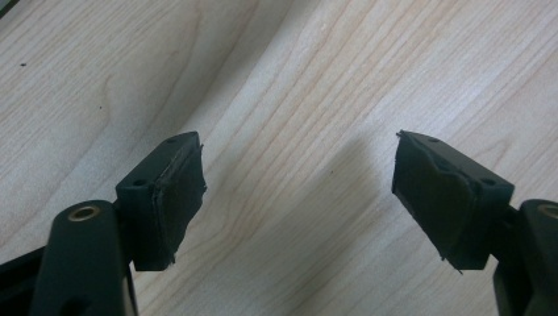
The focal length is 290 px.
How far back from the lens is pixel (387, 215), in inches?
4.5 inches
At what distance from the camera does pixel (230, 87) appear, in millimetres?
114 millimetres
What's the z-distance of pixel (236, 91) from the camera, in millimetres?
114 millimetres
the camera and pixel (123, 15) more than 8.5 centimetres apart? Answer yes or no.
Yes
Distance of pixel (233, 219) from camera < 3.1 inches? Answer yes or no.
No
